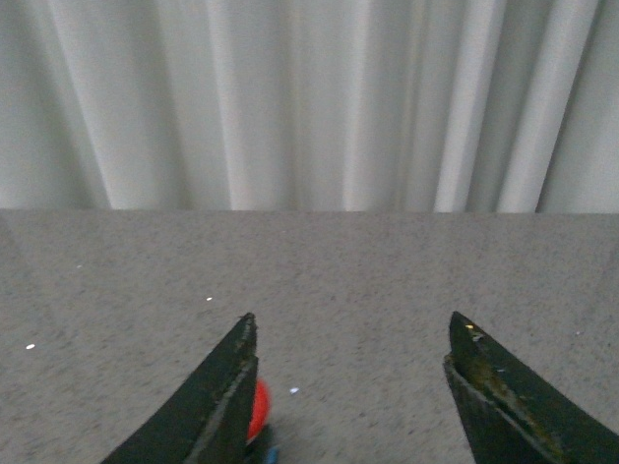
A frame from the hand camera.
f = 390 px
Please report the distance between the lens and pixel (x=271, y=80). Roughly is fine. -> 43 centimetres
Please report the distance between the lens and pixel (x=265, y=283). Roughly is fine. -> 38 centimetres
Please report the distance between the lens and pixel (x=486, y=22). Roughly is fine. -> 39 centimetres
